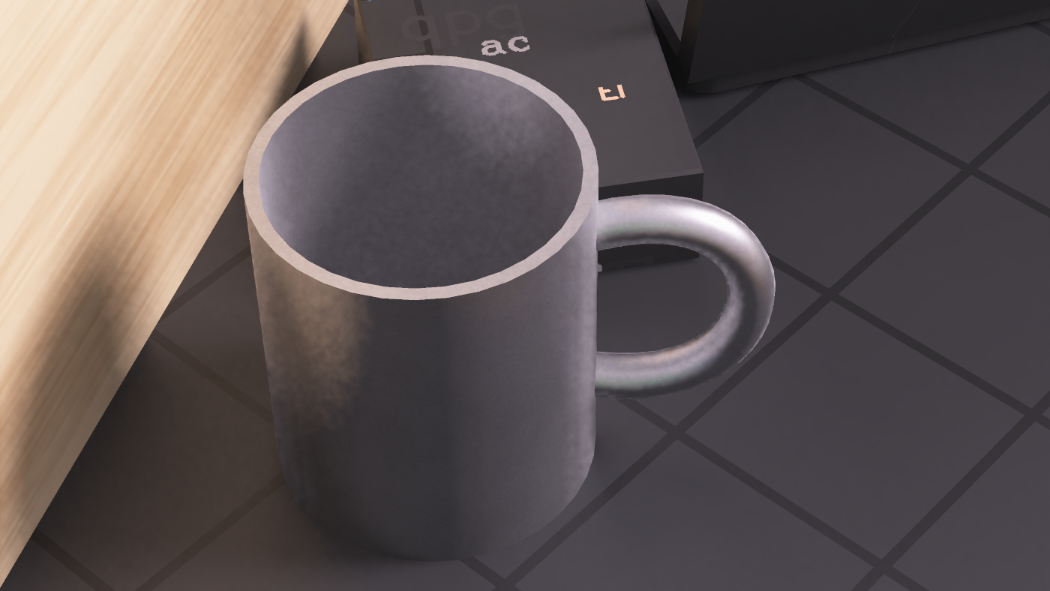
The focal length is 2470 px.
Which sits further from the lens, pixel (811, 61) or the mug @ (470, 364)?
Depth comparison of the mug @ (470, 364) and pixel (811, 61): the farther is pixel (811, 61).
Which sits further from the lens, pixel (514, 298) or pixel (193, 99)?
Depth comparison of pixel (193, 99) and pixel (514, 298): the farther is pixel (193, 99).
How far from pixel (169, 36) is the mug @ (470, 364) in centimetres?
Pixel (169, 36) lies at a distance from the mug @ (470, 364) of about 11.4 cm.
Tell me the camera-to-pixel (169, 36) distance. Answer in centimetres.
From where the picture was taken, pixel (169, 36) is about 53.7 cm away.
